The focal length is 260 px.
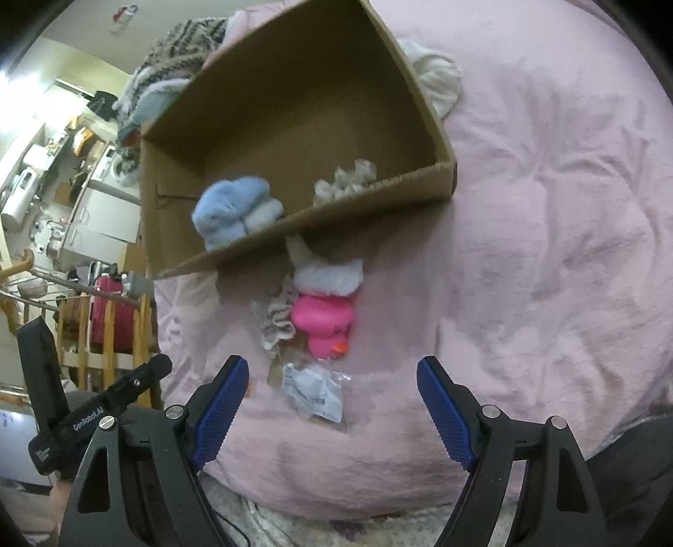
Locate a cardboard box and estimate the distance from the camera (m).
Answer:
(294,105), 0.227 m

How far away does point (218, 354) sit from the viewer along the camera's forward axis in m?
0.263

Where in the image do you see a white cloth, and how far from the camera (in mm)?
(437, 80), 171 mm

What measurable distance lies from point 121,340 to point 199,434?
177.2cm

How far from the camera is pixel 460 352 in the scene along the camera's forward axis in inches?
5.51

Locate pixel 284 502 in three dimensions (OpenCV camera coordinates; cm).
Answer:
(-3.9, 16.6, 15.1)

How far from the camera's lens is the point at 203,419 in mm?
69

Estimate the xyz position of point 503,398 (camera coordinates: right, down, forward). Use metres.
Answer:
(0.095, 0.060, 0.114)

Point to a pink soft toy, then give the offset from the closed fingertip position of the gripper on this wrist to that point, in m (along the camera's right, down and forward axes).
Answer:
(323, 324), offset (-0.008, -0.015, 0.040)

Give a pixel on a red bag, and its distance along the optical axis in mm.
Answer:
[124,325], 1245 mm

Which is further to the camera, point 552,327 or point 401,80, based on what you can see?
point 401,80

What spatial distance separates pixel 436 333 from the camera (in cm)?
15.5

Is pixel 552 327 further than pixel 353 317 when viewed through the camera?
No

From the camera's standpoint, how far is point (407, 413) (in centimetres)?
14.3

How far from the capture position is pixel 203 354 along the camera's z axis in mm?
273

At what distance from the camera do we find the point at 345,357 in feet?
0.609

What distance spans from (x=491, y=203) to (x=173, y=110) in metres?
0.315

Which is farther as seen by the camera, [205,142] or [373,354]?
[205,142]

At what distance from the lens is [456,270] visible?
15.4 cm

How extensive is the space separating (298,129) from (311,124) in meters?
0.015

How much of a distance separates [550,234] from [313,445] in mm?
222

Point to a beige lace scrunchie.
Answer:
(275, 320)
